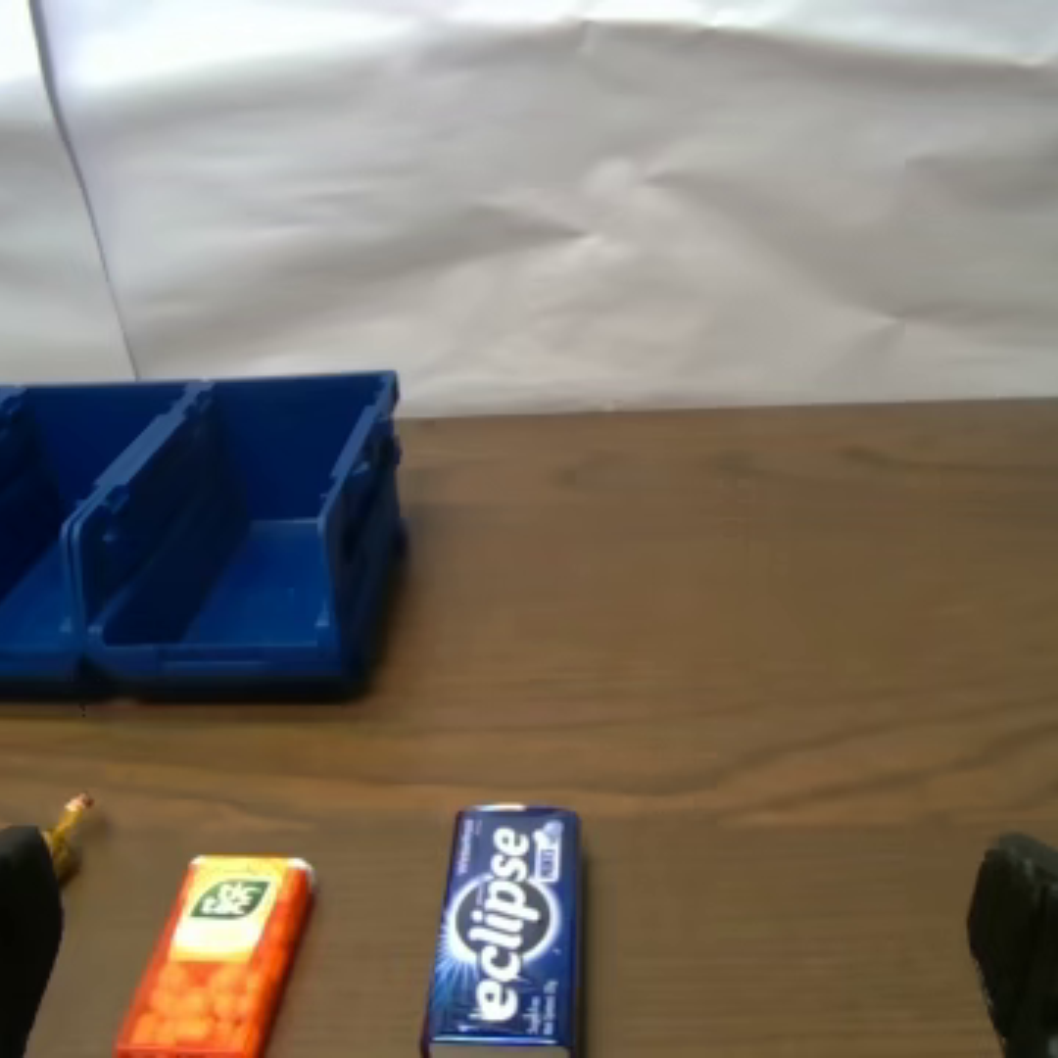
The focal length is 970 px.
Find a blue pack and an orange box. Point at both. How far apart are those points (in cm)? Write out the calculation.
Blue pack: at (506, 980), depth ≈ 24.6 cm
Orange box: at (213, 985), depth ≈ 25.9 cm
Gap in the image plane ≈ 8.0 cm
Depth gap = 25.9 - 24.6 = 1.3 cm
Distance = √(gap in the image plane² + depth gap²) = √(8.0² + 1.3²) = 8.1 cm
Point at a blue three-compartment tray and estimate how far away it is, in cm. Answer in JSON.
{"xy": [22, 533], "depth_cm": 47.4}
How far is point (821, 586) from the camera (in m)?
0.435
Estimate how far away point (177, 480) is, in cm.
42.8
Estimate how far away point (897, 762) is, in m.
0.339
